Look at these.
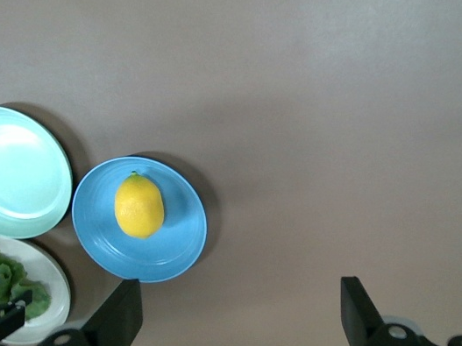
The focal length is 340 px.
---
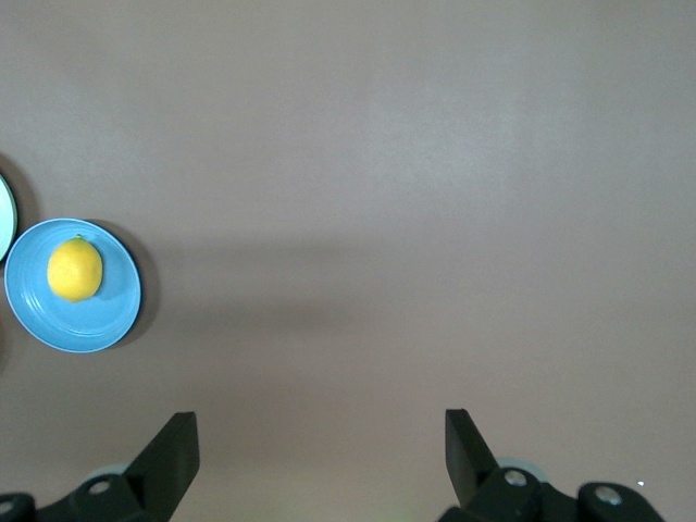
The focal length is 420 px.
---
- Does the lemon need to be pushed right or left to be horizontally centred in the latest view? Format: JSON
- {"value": "right"}
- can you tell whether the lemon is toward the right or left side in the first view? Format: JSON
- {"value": "left"}
